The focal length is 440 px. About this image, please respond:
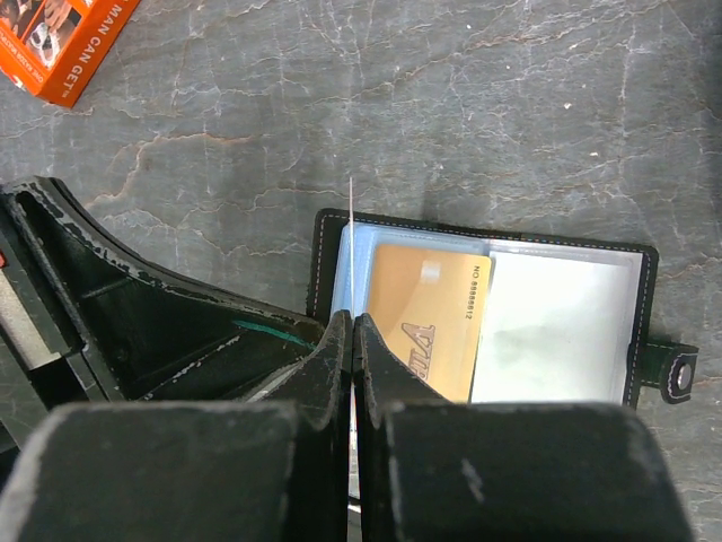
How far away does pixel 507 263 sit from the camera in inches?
8.31

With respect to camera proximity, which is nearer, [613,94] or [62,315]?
[62,315]

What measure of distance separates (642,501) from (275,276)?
23.3cm

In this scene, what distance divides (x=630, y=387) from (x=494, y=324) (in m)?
0.07

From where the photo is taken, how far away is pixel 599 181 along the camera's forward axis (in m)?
0.20

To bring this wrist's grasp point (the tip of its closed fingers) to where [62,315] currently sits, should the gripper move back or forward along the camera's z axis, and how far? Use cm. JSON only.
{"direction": "back", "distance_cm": 2.0}

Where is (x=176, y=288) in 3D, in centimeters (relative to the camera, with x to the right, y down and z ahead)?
(-6.4, 0.6, 15.5)

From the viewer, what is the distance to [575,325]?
0.21 m

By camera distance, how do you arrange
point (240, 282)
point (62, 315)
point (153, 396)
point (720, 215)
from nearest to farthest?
point (62, 315) → point (153, 396) → point (720, 215) → point (240, 282)

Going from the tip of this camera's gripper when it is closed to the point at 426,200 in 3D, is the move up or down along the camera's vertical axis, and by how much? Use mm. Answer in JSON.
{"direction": "up", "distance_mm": 54}

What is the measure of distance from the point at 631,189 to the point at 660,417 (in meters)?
0.10

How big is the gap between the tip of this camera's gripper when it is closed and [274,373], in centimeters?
5.3

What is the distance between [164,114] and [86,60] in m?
0.07

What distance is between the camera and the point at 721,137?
0.617 feet

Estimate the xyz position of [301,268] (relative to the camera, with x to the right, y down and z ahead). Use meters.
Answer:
(-0.032, -0.003, 0.248)

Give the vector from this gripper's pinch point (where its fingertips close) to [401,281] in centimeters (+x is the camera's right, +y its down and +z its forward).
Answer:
(2.2, -1.3, 6.4)

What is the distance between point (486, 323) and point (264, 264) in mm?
127

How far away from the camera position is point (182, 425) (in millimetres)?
33

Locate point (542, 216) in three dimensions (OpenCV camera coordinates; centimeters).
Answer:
(8.7, -2.7, 21.0)

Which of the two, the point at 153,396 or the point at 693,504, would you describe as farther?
the point at 693,504

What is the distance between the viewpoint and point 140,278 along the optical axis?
0.15 metres

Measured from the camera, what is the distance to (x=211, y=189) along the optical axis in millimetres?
265

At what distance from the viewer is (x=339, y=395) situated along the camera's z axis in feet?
0.27

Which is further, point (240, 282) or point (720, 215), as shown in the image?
point (240, 282)

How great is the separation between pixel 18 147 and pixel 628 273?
394 mm

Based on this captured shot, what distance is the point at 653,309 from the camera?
19.6 cm

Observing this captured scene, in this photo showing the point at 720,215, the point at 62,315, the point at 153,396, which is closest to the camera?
the point at 62,315
